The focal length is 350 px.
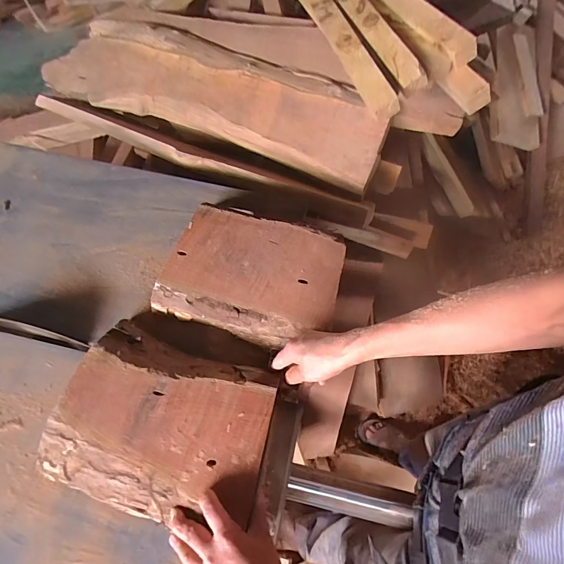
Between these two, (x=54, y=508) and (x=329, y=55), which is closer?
(x=54, y=508)

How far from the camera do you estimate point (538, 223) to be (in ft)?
5.479

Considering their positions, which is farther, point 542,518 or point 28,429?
point 28,429

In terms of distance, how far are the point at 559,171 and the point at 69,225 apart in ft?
6.549

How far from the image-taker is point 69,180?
2.592ft

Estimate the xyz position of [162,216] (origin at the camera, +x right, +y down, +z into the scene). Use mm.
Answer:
(-254, -139, 744)

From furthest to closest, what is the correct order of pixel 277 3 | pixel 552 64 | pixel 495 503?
pixel 552 64 > pixel 277 3 > pixel 495 503

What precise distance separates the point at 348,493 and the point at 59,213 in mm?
774

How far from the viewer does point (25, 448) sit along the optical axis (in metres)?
0.536

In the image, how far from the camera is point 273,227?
670 mm

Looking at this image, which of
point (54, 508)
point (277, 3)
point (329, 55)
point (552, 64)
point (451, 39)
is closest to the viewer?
point (54, 508)

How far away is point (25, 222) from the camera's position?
28.80 inches

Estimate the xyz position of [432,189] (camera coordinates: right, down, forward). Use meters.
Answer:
(0.496, -0.304, 1.155)

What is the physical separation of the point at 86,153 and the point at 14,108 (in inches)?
20.98

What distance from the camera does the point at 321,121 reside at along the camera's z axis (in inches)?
33.00

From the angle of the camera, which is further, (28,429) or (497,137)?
(497,137)

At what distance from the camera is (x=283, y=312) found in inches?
23.34

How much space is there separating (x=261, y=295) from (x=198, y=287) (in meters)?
0.110

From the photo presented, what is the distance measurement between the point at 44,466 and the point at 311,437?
0.767m

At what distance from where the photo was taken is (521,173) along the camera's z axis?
1.604m

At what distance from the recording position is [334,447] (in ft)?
3.762

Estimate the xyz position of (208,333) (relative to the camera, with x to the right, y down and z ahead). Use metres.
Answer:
(-0.133, 0.093, 0.632)

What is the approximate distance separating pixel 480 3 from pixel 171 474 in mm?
1715
